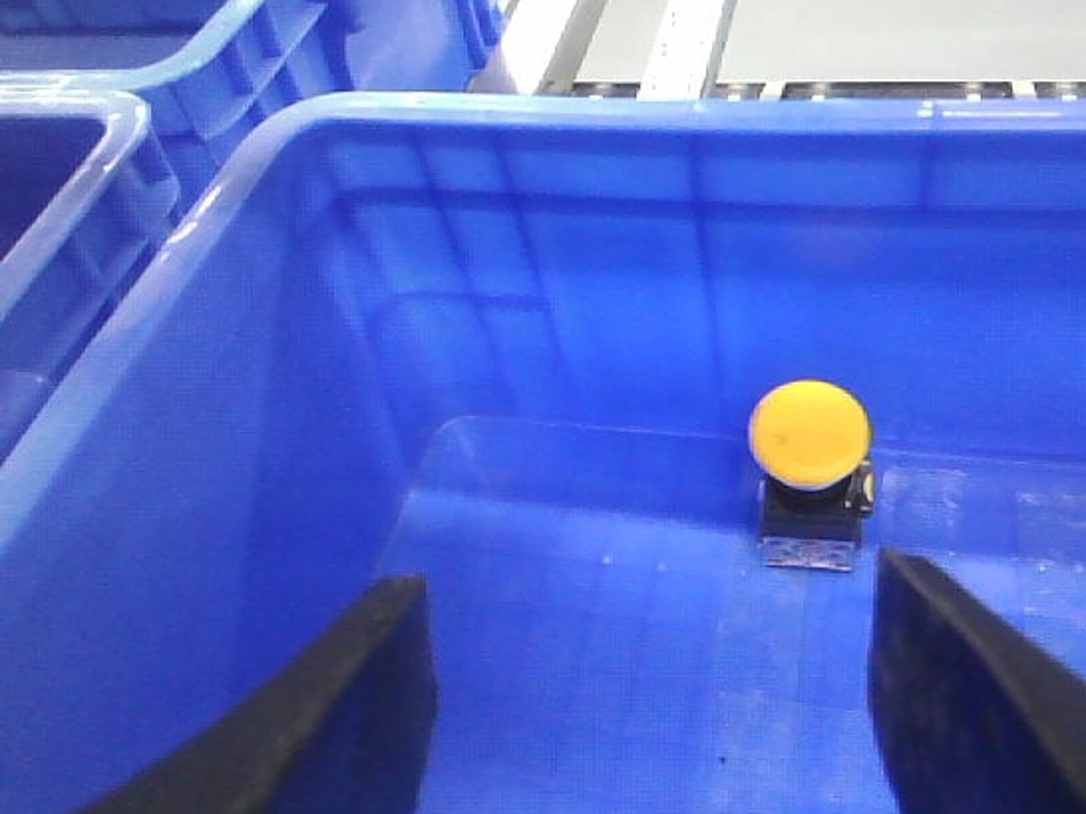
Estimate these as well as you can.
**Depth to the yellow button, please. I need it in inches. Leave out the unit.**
12

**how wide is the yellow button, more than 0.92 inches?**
yes

